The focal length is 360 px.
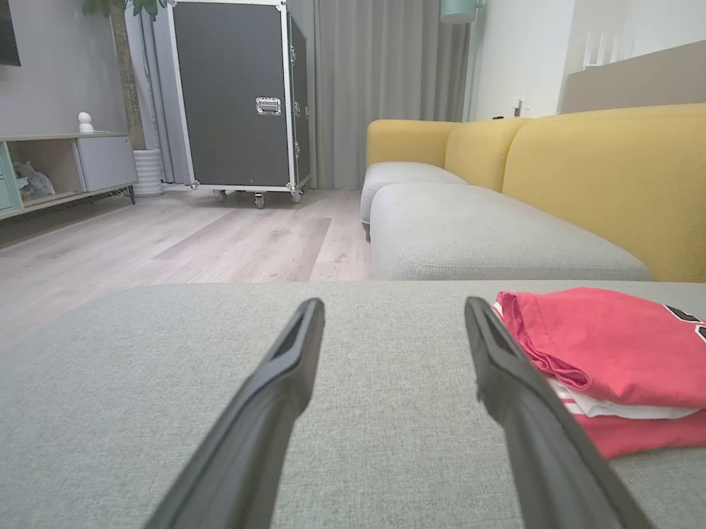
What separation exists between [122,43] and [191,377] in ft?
11.031

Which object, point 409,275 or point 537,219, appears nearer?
point 409,275

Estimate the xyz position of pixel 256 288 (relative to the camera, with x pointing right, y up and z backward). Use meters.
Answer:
(-0.121, -0.031, -0.471)

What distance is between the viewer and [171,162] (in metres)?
3.578

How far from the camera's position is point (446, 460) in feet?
0.683

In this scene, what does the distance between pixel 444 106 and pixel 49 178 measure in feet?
10.004

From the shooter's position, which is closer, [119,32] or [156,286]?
[156,286]

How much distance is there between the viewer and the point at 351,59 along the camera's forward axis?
3.305 meters

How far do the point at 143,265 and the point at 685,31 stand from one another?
2.347 meters

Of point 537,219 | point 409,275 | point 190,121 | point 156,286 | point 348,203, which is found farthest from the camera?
point 348,203

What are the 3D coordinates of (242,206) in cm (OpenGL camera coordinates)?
(-79.5, 42.4, -272.9)

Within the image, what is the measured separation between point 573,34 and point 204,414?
6.886 ft

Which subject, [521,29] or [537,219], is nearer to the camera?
[537,219]

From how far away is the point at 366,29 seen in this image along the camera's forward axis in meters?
3.221

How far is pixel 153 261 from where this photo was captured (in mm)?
1631

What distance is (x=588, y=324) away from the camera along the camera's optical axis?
0.267 meters

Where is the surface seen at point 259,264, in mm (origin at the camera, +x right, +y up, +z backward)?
(-397, 0, -1608)

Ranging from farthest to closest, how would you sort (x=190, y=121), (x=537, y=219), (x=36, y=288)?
1. (x=190, y=121)
2. (x=36, y=288)
3. (x=537, y=219)

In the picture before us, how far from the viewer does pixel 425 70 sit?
3.304 metres

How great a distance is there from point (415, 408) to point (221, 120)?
262.3cm

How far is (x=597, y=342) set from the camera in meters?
0.255

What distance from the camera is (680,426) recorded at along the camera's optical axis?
206 millimetres

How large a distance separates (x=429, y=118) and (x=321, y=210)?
1.599 m
